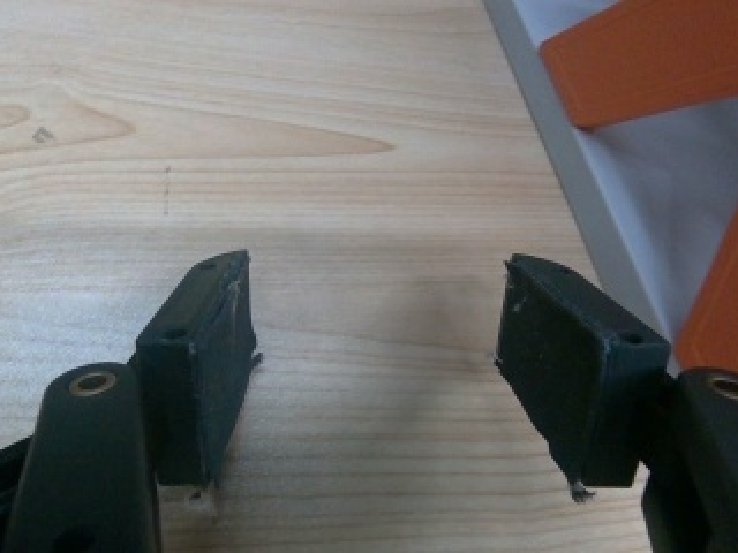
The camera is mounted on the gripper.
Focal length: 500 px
In three-dimensional space, how far apart are point (x=616, y=259) and point (x=550, y=47)?
around 8 cm
how far away is point (x=141, y=139) from the camera in this shot
around 13 cm
Which is closer: point (x=683, y=51), point (x=693, y=392)?
point (x=693, y=392)
Give the depth of point (x=616, y=259) relative to the camera.
around 14 cm
the depth at point (x=526, y=434)?
around 12 cm
